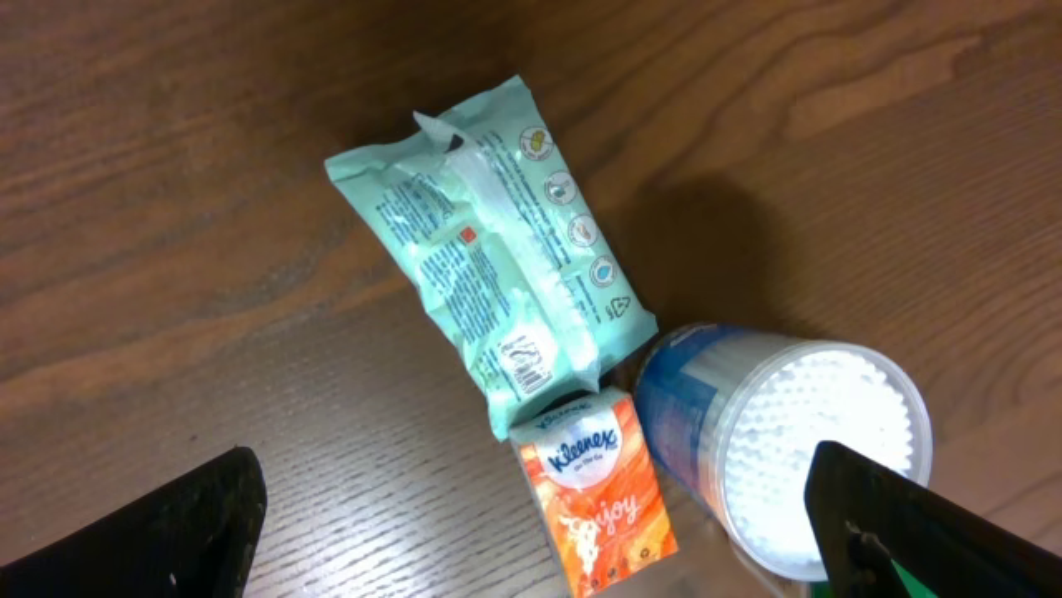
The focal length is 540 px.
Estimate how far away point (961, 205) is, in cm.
27.7
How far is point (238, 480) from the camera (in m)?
0.088
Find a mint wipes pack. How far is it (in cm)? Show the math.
Location: (462, 193)
Edge pixels: (419, 115), (571, 391)
Size in the image = sqrt((571 - 419)^2 + (391 - 115)^2) = 315 px
Actual size ≈ 12.6 cm
Distance = focal length * actual size / size in the image = 540 * 12.6 / 315 = 21.6 cm
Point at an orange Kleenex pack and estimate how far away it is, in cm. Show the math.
Location: (581, 442)
Edge pixels: (543, 513), (653, 470)
Size in the image = sqrt((653 - 543)^2 + (513 - 470)^2) = 118 px
Actual size ≈ 5.0 cm
Distance = focal length * actual size / size in the image = 540 * 5.0 / 118 = 22.9 cm
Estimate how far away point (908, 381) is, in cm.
18.0
